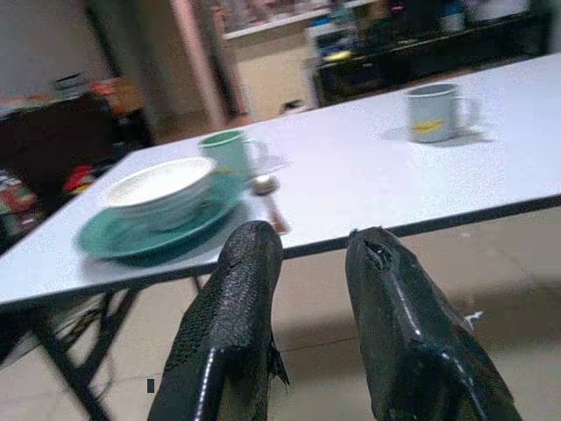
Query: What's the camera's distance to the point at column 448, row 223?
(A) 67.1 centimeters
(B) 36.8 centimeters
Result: B
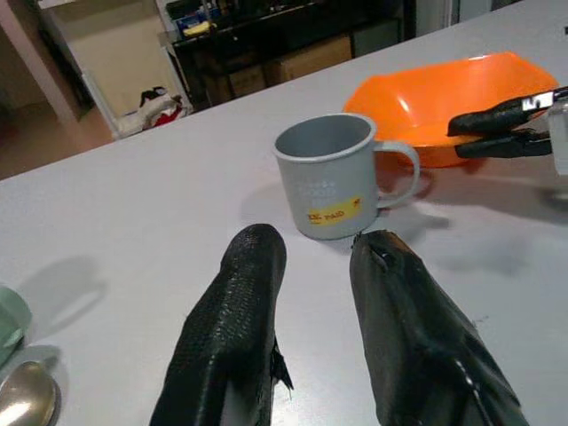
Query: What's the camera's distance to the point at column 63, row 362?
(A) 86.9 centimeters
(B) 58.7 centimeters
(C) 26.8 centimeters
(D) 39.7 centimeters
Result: C
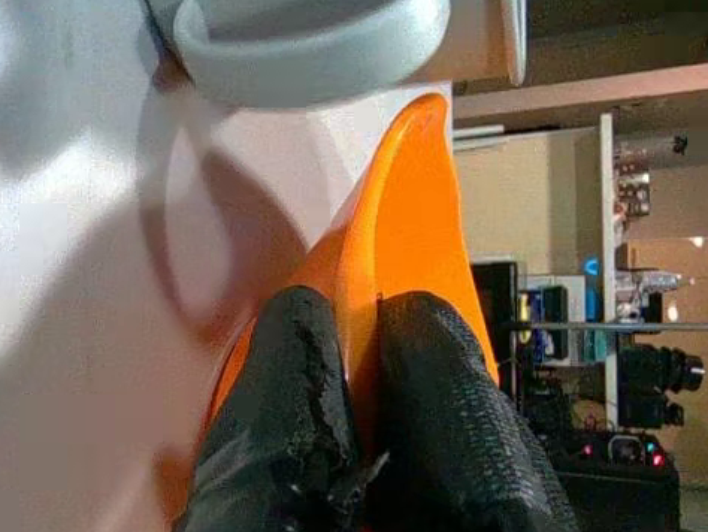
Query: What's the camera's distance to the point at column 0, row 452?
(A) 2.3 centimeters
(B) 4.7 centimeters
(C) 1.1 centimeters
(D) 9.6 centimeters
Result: D
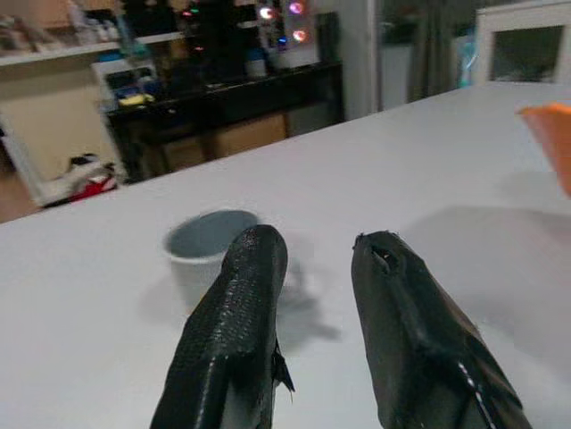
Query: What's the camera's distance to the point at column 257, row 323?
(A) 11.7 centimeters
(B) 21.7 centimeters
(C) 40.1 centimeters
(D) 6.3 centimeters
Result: D
